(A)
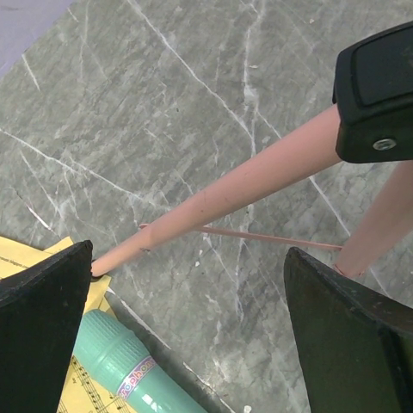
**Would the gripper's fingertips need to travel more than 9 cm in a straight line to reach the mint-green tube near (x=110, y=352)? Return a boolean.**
true

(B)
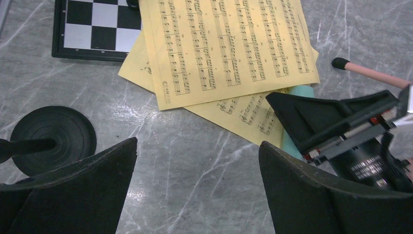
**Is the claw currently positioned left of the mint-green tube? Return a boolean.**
true

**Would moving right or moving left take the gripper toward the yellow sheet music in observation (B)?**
right

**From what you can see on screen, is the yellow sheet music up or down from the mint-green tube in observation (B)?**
up

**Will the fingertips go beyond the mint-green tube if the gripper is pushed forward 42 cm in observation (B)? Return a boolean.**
true

